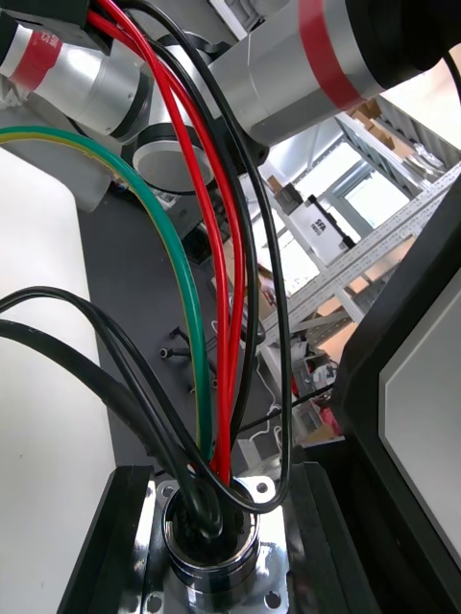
Operator: How far back from the lens is pixel (129, 293)? Roughly is fine.
Robot: 2.1 meters
Operator: Which object lies further away from the lens, pixel (385, 440) or pixel (374, 274)?
Robot: Pixel (374, 274)
Operator: If I'm looking through this camera, how far away is pixel (72, 271)? Roughly is fine.
Robot: 0.7 meters
Operator: What's the distance to pixel (116, 213) from the camera position? Roughly is fine.
Robot: 2.6 meters
Operator: For this image, determine the depth of pixel (153, 240). Roughly is fine.
Robot: 2.7 meters
Operator: What's the camera depth reading for pixel (66, 558)? Roughly is fine.
Robot: 0.4 meters
